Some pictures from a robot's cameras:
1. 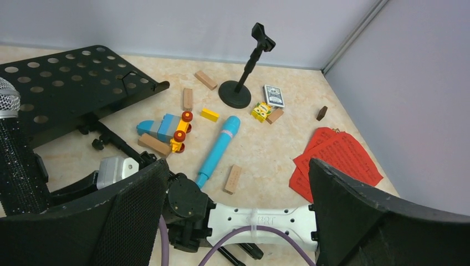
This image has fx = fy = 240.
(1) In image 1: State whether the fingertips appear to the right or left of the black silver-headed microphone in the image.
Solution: right
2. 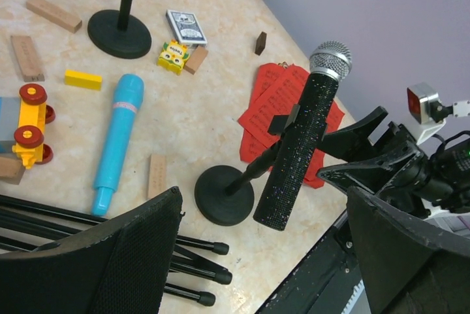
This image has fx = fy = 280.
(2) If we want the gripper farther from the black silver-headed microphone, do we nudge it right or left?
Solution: left
